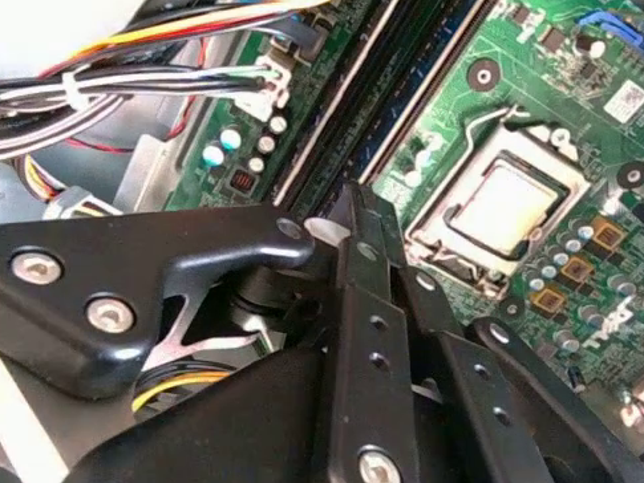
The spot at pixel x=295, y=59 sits 7 in from the camera.
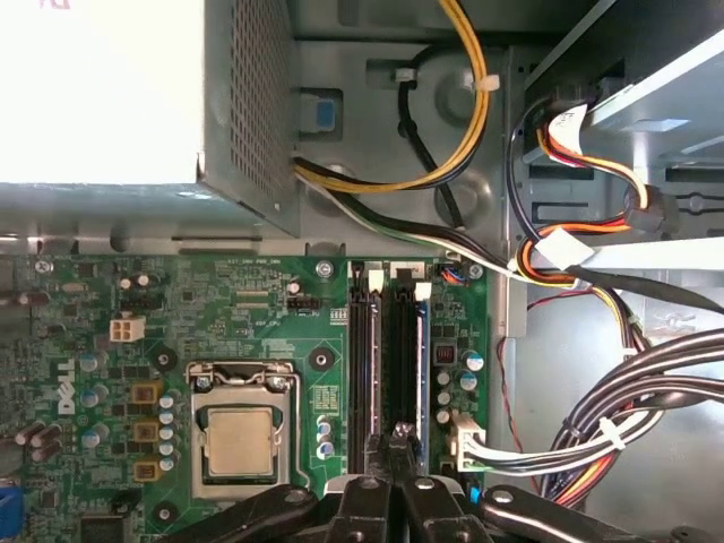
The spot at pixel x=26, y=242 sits 8 in from the camera.
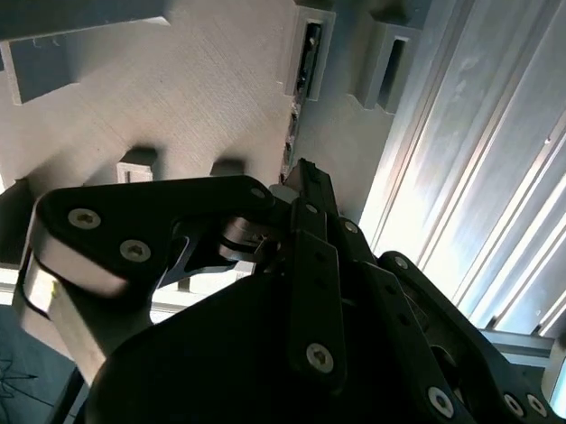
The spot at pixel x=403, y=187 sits 8 in from the camera.
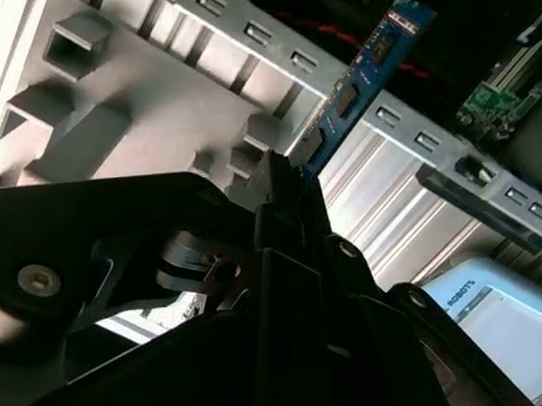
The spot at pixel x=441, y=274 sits 17 in from the camera.
